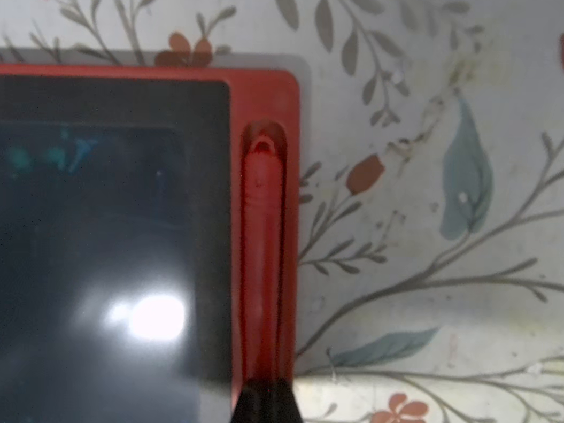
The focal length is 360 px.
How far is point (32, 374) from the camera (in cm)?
9.9
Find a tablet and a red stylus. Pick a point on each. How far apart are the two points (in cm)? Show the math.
Tablet: at (6, 211), depth ≈ 8.6 cm
Red stylus: at (263, 162), depth ≈ 8.1 cm
Offset across the image ≈ 6.2 cm
Depth offset = 8.6 - 8.1 = 0.5 cm
Straight-line distance = √(offset across the image² + depth offset²) = √(6.2² + 0.5²) = 6.2 cm
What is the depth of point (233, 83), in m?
0.080
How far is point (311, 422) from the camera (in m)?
0.104
